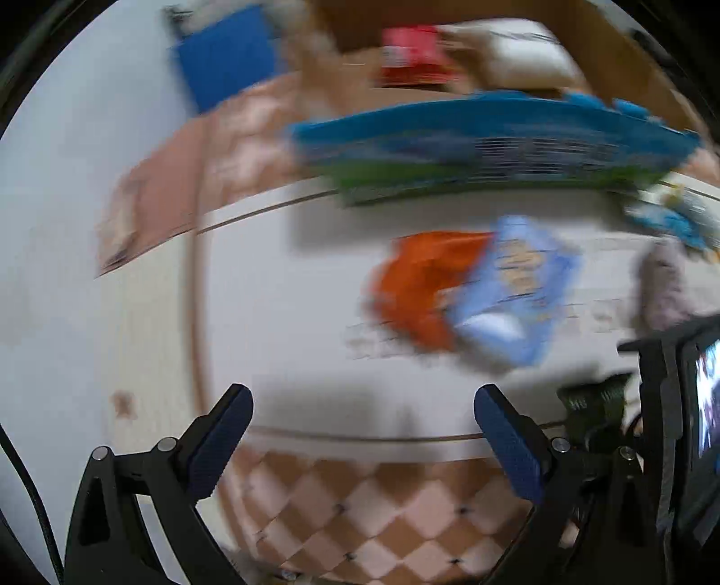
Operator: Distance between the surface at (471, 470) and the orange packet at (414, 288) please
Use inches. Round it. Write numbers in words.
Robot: Seven inches
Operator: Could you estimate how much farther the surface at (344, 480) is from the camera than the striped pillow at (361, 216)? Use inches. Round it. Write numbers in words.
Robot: Not in this picture
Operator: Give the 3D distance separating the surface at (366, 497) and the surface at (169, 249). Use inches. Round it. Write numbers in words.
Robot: Fifteen inches
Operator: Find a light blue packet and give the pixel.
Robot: (518, 288)
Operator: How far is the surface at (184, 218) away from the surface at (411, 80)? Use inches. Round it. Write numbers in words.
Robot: Thirteen inches
